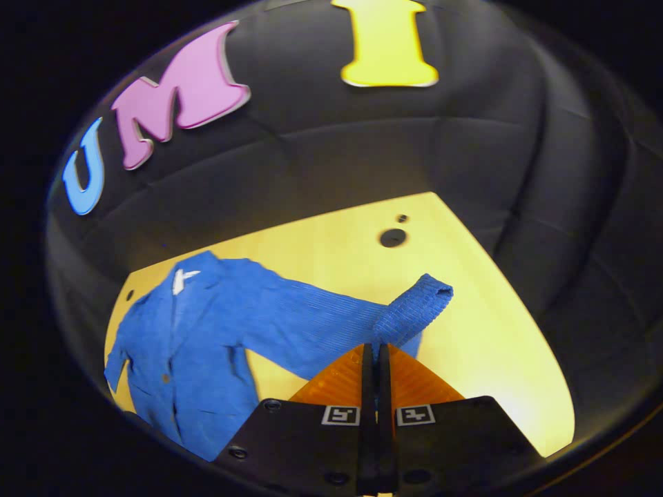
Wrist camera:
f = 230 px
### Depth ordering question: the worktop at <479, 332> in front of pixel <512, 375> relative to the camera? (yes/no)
no

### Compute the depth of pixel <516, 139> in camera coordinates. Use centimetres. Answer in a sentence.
From where the picture was taken, pixel <516, 139> is about 36.5 cm away.

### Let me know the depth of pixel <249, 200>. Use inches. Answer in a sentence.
Pixel <249, 200> is at a depth of 20.1 in.

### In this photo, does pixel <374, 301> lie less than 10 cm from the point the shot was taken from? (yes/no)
no

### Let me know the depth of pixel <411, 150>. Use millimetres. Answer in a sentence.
Seen from the camera, pixel <411, 150> lies at a depth of 434 mm.

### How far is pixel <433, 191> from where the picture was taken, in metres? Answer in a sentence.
From the lens, pixel <433, 191> is about 0.512 m away.

